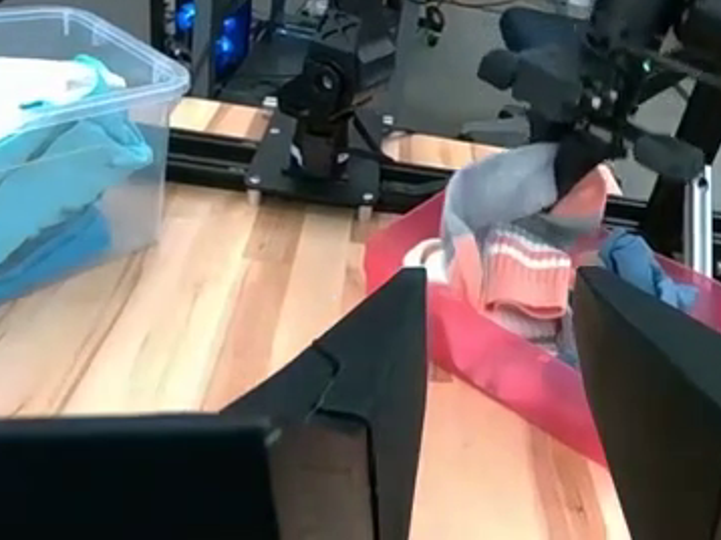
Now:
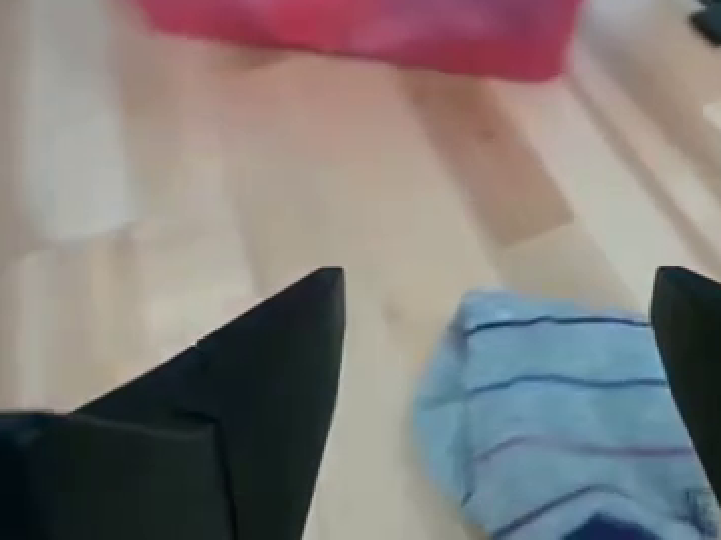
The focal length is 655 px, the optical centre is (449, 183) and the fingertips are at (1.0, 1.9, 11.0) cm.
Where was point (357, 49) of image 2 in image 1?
[499, 395]
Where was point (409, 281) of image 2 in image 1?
out of view
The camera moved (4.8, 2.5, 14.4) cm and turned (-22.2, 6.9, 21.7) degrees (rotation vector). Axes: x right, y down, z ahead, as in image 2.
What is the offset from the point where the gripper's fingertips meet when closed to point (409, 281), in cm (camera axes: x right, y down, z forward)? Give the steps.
In image 1: out of view, so can't triangulate
Depth ≈ 25.7 cm
Right of the camera = (x − centre x) × depth / focal length = (409 − 449) × 25.7 / 655 = -1.6 cm
Down from the camera = (y − centre y) × depth / focal length = (281 − 183) × 25.7 / 655 = 3.8 cm
From the fingertips = (right, down, depth) − fingertips = (-1.6, 3.8, 25.7) − (1.0, 1.9, 11.0) = (-2.6, 1.9, 14.7) cm
Between the fingers? no
